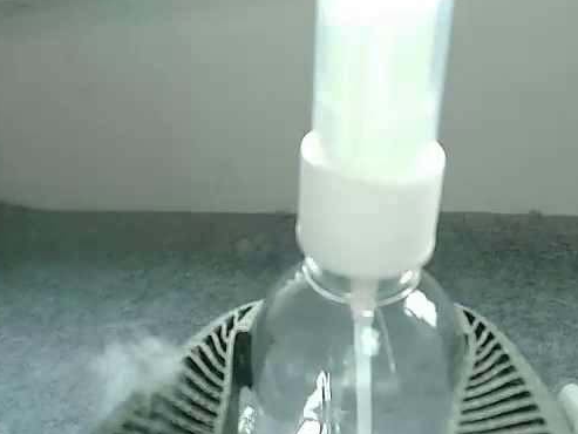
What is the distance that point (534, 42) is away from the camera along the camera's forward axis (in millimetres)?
390

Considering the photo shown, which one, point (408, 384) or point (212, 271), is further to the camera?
point (212, 271)

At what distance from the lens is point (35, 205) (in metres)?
0.717

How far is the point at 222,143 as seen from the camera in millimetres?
554

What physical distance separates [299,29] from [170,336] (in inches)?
10.89

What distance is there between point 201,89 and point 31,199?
321 millimetres

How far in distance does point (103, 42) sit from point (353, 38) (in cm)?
54.7

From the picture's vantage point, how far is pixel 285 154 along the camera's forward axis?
529 mm

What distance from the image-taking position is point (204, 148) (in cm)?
56.6

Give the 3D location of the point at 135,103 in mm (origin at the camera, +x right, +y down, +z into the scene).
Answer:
(-161, -119, 574)

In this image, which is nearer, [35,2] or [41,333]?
[41,333]

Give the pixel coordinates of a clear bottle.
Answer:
(352, 402)

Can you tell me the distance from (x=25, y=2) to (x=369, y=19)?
1.999 feet

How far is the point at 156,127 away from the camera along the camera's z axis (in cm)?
57.8

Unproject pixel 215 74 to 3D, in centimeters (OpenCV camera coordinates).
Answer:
(-7.1, -13.8, 51.8)

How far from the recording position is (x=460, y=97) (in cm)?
43.2

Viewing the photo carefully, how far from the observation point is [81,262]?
0.558 m

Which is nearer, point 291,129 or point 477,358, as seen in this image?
point 477,358
